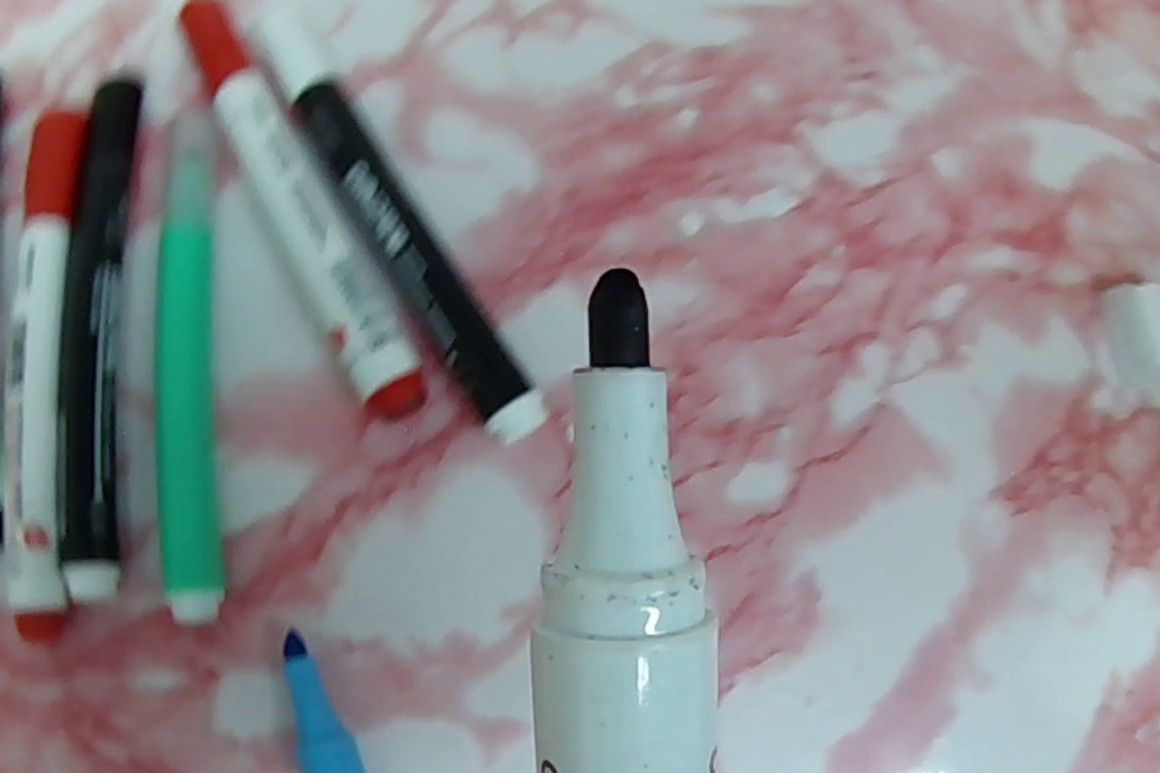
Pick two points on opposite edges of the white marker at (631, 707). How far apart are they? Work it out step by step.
True span ≈ 1.4 cm
Edges: (534, 707), (715, 707)
Apparent span = 715 - 534 = 181 px
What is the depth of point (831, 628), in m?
0.231
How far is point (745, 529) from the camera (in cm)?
23.0
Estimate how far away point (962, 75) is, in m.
0.283
